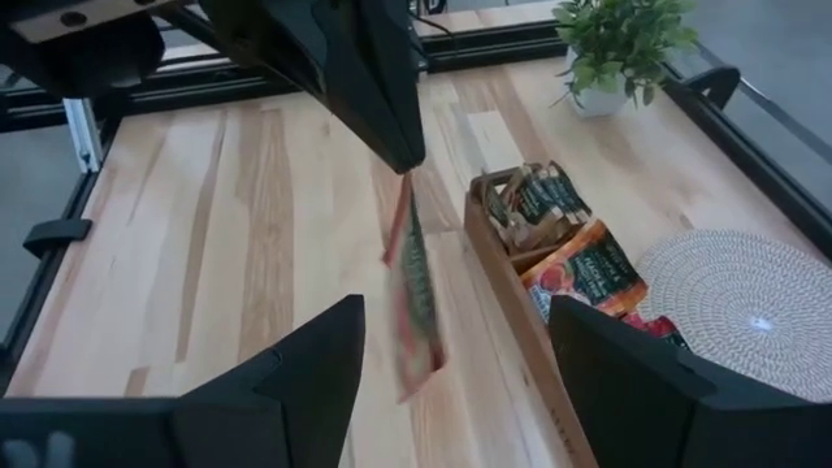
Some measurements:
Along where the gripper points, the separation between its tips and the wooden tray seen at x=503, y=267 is 21cm.
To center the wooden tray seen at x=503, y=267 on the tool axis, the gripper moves 6cm right and 9cm down.
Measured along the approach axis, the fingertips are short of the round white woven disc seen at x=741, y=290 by 23cm.
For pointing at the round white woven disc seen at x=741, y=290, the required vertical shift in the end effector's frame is down.
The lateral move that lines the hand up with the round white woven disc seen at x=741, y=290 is 27cm right.
